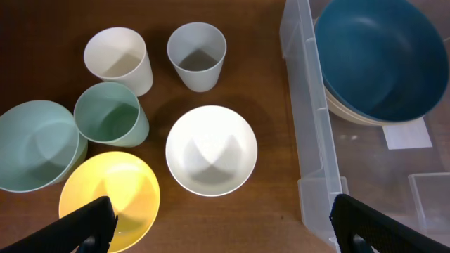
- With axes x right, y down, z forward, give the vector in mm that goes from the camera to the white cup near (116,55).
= (-161, -105, 334)
